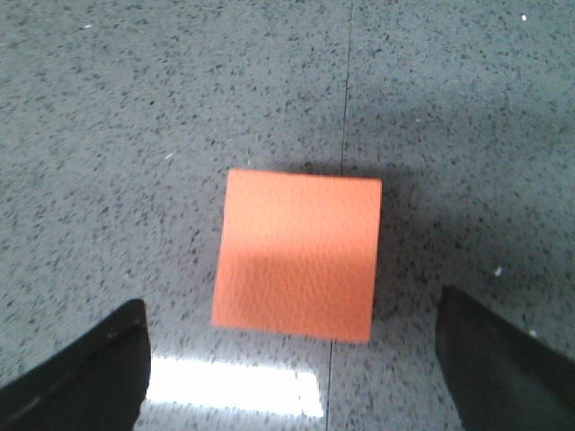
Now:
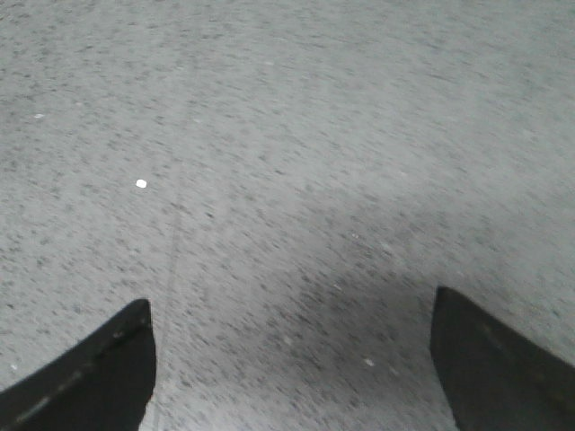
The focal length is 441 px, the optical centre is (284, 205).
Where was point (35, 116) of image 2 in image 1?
[165, 156]
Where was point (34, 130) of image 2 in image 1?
[165, 175]
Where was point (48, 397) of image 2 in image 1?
on the gripper
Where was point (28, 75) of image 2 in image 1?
[153, 103]
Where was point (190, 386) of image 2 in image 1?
out of view
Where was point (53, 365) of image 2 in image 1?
on the gripper
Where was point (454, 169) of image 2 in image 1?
out of view
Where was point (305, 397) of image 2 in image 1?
out of view
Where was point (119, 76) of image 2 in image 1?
[258, 107]
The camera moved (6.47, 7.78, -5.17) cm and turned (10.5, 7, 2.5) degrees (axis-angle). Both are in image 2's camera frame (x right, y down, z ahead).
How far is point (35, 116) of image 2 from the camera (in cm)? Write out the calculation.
In image 1: (165, 156)
Lens distortion: small
Without the rotation = (165, 156) rotated by (-10.5, -7, -2.5) degrees = (105, 243)
Disparity in y = 243 - 116 = 127 px
Pixels from centre = 243 - 205 = 38 px
Depth = (focal length * move down - pixels from centre * move ahead) / disparity = (441 * 7.78 - 38 * (-5.17)) / 127 = (3430.98 - (-196.46)) / 127 = 3627.44 / 127 = 28.6 cm
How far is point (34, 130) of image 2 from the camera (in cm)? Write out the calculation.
In image 1: (165, 175)
Lens distortion: small
Without the rotation = (165, 175) rotated by (-10.5, -7, -2.5) degrees = (104, 263)
Disparity in y = 263 - 130 = 133 px
Pixels from centre = 263 - 205 = 58 px
Depth = (focal length * move down - pixels from centre * move ahead) / disparity = (441 * 7.78 - 58 * (-5.17)) / 133 = (3430.98 - (-299.86)) / 133 = 3730.84 / 133 = 28.1 cm
